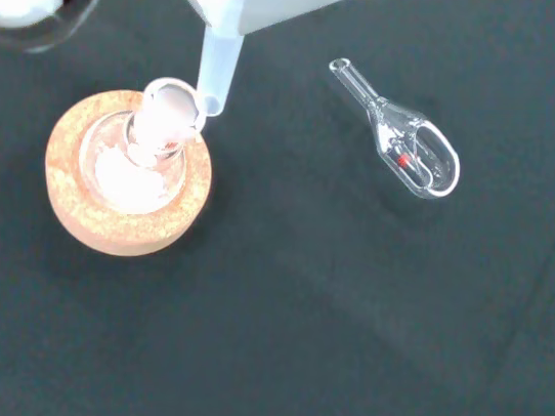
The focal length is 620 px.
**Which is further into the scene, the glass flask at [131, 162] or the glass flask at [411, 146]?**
the glass flask at [411, 146]

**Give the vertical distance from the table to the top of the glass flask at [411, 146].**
25 mm

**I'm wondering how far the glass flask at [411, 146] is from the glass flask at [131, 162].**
178 mm

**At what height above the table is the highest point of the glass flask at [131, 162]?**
104 mm

